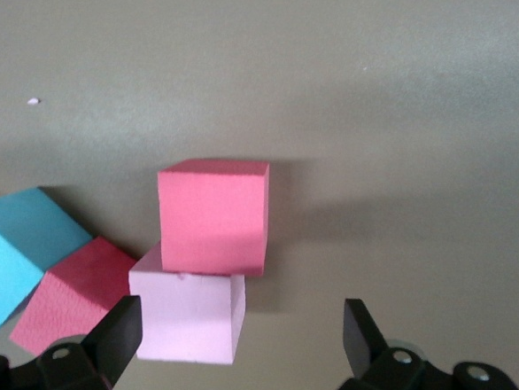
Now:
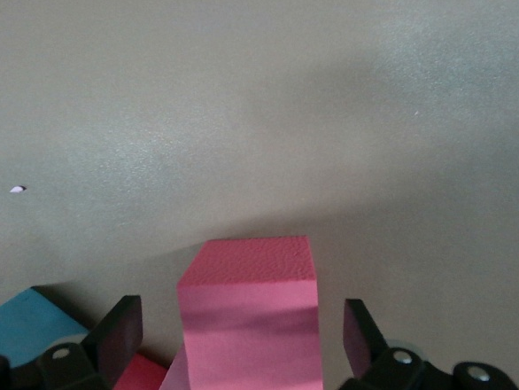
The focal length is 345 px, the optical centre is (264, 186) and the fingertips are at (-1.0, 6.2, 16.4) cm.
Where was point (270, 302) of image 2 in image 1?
[229, 191]
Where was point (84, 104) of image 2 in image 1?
[97, 33]
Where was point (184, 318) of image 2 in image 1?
[161, 200]
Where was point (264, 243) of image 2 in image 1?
[232, 162]
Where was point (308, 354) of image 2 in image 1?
[253, 243]
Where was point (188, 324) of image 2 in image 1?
[163, 205]
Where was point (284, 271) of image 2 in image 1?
[243, 172]
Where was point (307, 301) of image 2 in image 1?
[256, 192]
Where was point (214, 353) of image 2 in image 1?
[182, 229]
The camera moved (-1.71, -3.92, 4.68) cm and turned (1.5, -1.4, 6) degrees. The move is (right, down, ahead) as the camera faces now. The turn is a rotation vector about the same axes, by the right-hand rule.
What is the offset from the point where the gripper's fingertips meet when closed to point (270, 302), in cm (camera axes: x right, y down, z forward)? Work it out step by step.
In image 1: (229, 191)
Lens distortion: small
Corrected for the turn = (229, 191) rotated by (-1.5, 1.4, -6) degrees = (239, 203)
Shift in y = 203 − 302 = -99 px
Pixels from centre = 203 − 186 = 17 px
Depth = (focal length × move down − pixels from centre × move ahead) ÷ shift = (345 × (-3.92) − 17 × 4.68) ÷ (-99) = (-1352.4 − 79.56) ÷ (-99) = -1431.96 ÷ (-99) = 14.5 cm
Right of the camera = (x − centre x) × depth ÷ focal length = (270 − 264) × 14.5 ÷ 345 = 0.3 cm
Down from the camera = (y − centre y) × depth ÷ focal length = (302 − 186) × 14.5 ÷ 345 = 4.9 cm
Offset = (right, down, depth) − fingertips = (0.3, 4.9, 14.5) − (-1.0, 6.2, 16.4) = (1.3, -1.3, -1.9) cm
Would closing now pinch that exact spot? maybe
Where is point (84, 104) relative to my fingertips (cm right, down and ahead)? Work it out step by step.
In image 1: (97, 33)
Lens distortion: small
Corrected for the turn = (97, 33) rotated by (-1.5, 1.4, -6) degrees = (95, 63)
Shift in y = 63 − 104 = -41 px
Pixels from centre = 63 − 186 = -123 px
Depth = (focal length × move down − pixels from centre × move ahead) ÷ shift = (345 × (-3.92) − (-123) × 4.68) ÷ (-41) = (-1352.4 − (-575.64)) ÷ (-41) = -776.76 ÷ (-41) = 18.9 cm
Right of the camera ≈ -10.0 cm
Down from the camera ≈ -4.6 cm
Offset = (right, down, depth) − fingertips = (-10.0, -4.6, 18.9) − (-1.0, 6.2, 16.4) = (-9.0, -10.8, 2.5) cm
Would closing now pinch that exact spot? no
